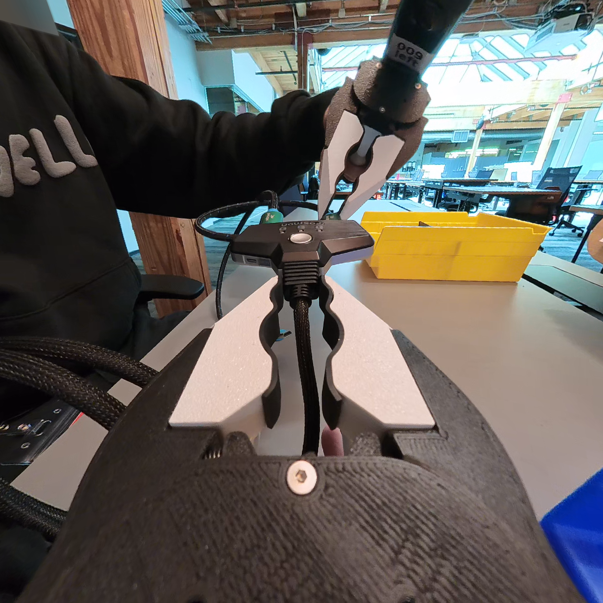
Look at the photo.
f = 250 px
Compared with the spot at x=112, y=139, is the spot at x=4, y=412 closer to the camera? yep
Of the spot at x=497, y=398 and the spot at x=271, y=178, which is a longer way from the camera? The spot at x=271, y=178, by depth.
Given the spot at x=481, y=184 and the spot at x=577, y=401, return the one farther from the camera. Farther: the spot at x=481, y=184
